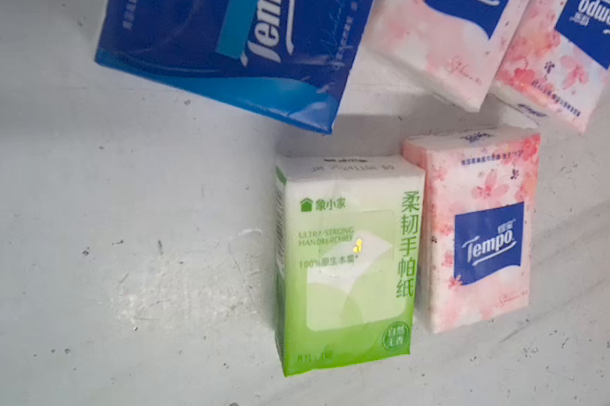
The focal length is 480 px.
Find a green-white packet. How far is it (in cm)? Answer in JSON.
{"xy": [347, 200], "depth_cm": 16.2}
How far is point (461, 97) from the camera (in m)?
0.169
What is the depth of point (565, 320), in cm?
26.1
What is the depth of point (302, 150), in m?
0.182
